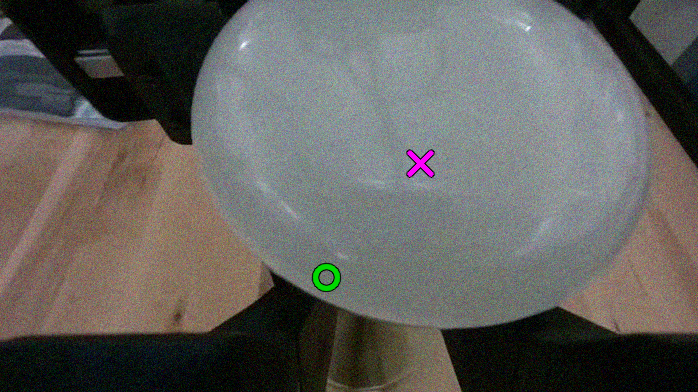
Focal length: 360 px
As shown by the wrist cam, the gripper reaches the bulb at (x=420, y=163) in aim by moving up.
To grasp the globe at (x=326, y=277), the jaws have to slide left.
